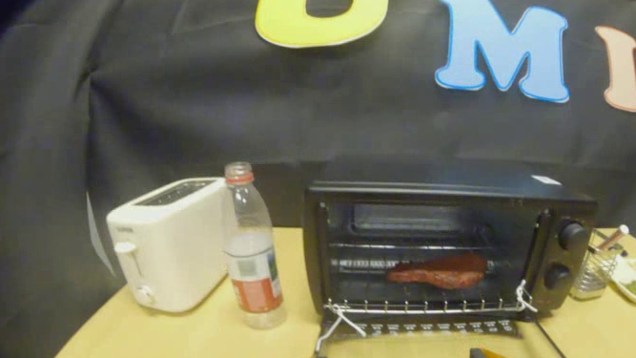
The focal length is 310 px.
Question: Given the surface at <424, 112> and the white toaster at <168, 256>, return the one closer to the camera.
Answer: the white toaster at <168, 256>

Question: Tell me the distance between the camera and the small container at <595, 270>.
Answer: 11.9 inches

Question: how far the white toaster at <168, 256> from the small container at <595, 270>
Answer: 25.2 inches

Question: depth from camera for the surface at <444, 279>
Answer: 13.1 inches

